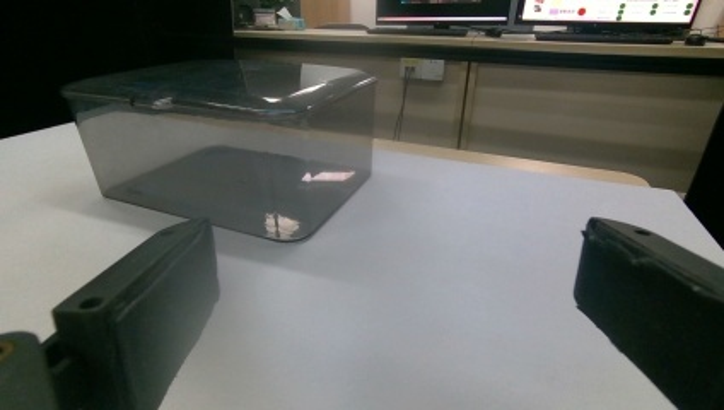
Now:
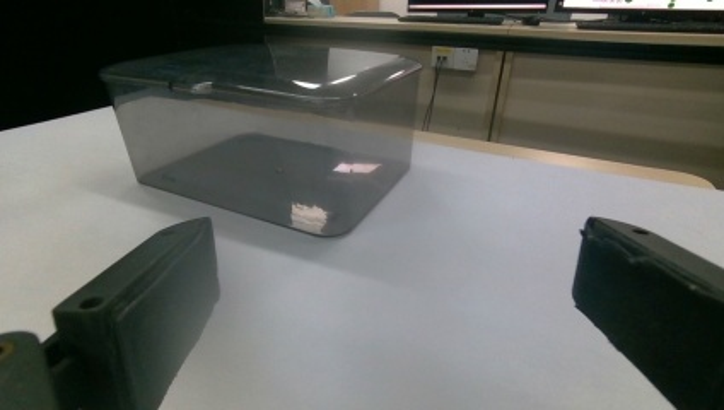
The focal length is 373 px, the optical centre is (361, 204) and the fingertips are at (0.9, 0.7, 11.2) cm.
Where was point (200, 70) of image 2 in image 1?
[162, 86]
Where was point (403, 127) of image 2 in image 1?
[363, 136]
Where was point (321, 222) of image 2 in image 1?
[281, 228]
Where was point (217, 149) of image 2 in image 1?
[181, 161]
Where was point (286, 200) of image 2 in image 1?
[249, 209]
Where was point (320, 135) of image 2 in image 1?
[281, 146]
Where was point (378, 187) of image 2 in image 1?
[339, 193]
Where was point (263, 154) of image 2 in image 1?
[226, 165]
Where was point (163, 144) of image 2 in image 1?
[127, 158]
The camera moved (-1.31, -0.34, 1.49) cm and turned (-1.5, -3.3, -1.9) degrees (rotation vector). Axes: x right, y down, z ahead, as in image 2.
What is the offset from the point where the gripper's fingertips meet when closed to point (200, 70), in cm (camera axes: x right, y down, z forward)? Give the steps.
Same point in image 1: (162, 86)
Lens distortion: small
Corrected for the turn = (162, 86) rotated by (1.5, 3.3, 1.9) degrees = (191, 73)
Disparity in x = 191 - 200 = -9 px, too small to triangulate
Depth ≈ 27.1 cm
Right of the camera = (x - centre x) × depth / focal length = (200 - 361) × 27.1 / 373 = -11.7 cm
Down from the camera = (y - centre y) × depth / focal length = (70 - 204) × 27.1 / 373 = -9.7 cm
From the fingertips = (right, down, depth) - fingertips = (-11.7, -9.7, 27.1) - (0.9, 0.7, 11.2) = (-12.6, -10.4, 15.9) cm
Between the fingers? no
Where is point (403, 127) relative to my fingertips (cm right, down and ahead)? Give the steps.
Same point in image 1: (363, 136)
Lens distortion: small
Corrected for the turn = (363, 136) rotated by (1.5, 3.3, 1.9) degrees = (387, 126)
Disparity in x = 387 - 403 = -16 px
Pixels from centre = 387 - 361 = 26 px
Depth = (focal length × move right - pixels from centre × move ahead) / disparity = (373 × (-1.31) - 26 × 1.49) / (-16) = (-488.63 - 38.74) / (-16) = -527.37 / (-16) = 33.0 cm
Right of the camera = (x - centre x) × depth / focal length = (403 - 361) × 33.0 / 373 = 3.7 cm
Down from the camera = (y - centre y) × depth / focal length = (127 - 204) × 33.0 / 373 = -6.8 cm
From the fingertips = (right, down, depth) - fingertips = (3.7, -6.8, 33.0) - (0.9, 0.7, 11.2) = (2.8, -7.5, 21.8) cm
Between the fingers? no
